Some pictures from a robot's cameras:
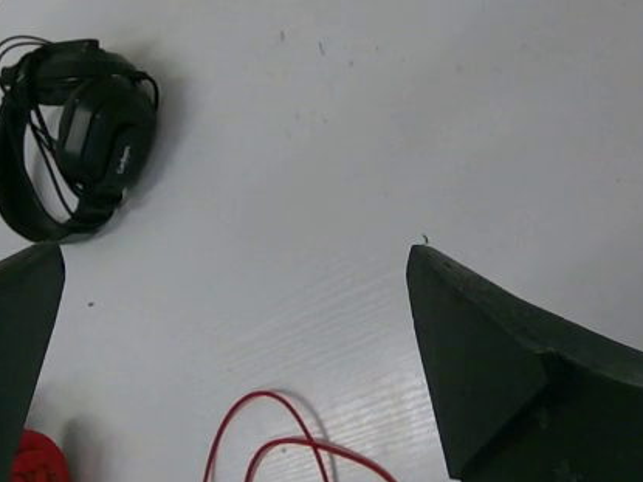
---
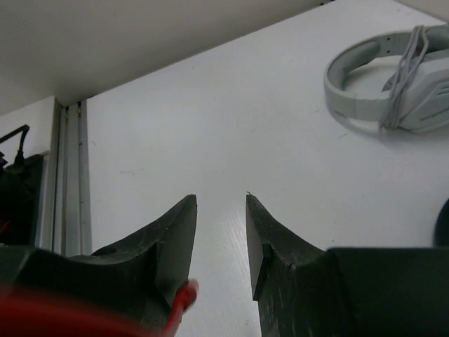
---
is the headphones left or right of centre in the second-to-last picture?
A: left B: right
A: left
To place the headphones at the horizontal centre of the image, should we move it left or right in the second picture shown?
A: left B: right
A: left
